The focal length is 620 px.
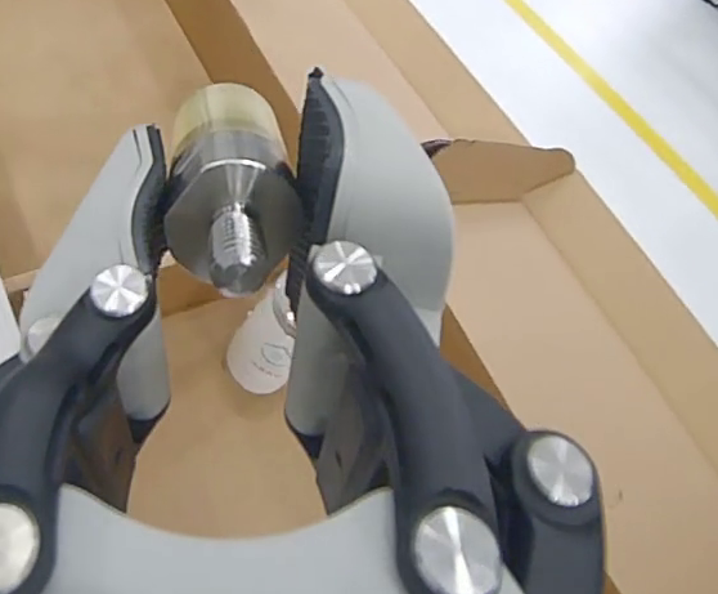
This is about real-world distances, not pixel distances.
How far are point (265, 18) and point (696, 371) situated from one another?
1.386 ft

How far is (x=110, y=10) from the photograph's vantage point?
0.444 m

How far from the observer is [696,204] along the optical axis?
5.743ft

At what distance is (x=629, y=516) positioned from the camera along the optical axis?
392mm

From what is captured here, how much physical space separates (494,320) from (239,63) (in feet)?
0.804

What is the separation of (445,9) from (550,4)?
0.500m

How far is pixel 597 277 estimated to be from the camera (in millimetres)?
538

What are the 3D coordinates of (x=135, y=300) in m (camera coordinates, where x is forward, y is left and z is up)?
(0.086, 0.031, -0.001)

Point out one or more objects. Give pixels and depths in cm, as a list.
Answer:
- small white bottle (257, 354): 33.9 cm
- cardboard box (646, 456): 44.4 cm

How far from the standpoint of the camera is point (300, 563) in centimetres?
6.6

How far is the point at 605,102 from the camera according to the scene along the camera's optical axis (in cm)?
181.9

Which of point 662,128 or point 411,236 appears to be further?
point 662,128

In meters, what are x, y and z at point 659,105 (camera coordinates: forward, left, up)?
(1.943, -0.926, 0.581)

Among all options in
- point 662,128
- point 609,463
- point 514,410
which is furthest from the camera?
point 662,128

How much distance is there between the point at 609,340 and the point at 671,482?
0.101 meters

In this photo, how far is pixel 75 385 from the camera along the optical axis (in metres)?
0.078

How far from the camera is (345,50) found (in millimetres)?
502

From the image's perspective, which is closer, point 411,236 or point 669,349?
point 411,236
